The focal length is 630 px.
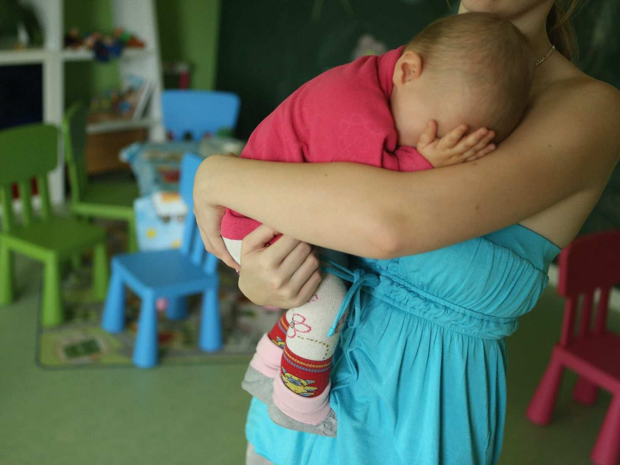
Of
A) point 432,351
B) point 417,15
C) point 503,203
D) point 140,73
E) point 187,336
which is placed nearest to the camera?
point 503,203

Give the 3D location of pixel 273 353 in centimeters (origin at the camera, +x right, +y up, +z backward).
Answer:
(-7, -22, -117)

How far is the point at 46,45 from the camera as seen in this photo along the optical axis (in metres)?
4.28

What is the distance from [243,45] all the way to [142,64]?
85 centimetres

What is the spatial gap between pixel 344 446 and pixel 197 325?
7.06 feet

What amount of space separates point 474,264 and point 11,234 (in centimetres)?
278

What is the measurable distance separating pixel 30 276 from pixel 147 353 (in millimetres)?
1120

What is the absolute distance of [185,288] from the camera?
2.74 metres

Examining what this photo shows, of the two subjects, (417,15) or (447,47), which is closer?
(447,47)

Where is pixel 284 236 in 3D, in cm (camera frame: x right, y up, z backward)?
(-4, -1, -91)

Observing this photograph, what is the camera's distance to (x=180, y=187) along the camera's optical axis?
113 inches

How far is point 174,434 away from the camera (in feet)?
7.69

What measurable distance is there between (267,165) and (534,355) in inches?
101

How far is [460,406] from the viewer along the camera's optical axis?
38.6 inches

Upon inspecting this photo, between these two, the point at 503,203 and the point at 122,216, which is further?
the point at 122,216

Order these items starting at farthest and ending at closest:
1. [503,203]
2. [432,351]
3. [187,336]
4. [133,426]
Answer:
[187,336], [133,426], [432,351], [503,203]

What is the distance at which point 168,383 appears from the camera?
263cm

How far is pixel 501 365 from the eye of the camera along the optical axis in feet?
3.37

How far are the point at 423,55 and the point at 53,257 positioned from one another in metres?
2.47

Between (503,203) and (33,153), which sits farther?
(33,153)

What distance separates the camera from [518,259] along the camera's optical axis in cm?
90

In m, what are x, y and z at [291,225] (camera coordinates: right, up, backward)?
(-0.02, 0.01, -0.83)

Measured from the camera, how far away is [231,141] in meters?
3.64
